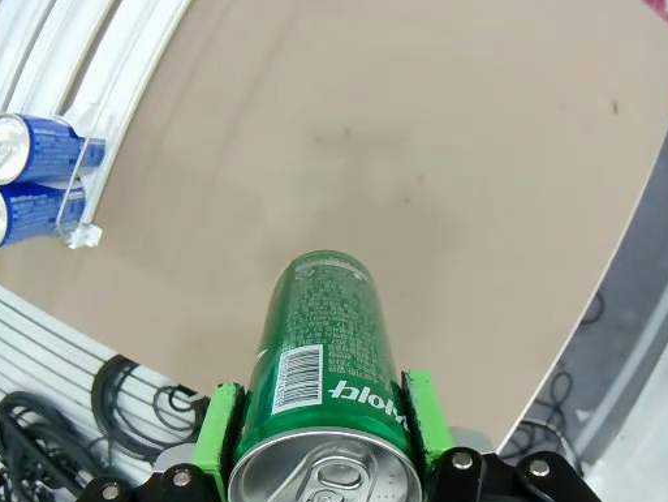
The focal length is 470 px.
(1) What is the depth value of the surface at column 14, row 337, in millimetres?
Solution: 589 millimeters
(2) What is the depth value of the surface at column 485, row 240, in millimetres?
Solution: 434 millimeters
(3) What is the depth value of the surface at column 7, row 181, in millimetres?
Solution: 278 millimeters
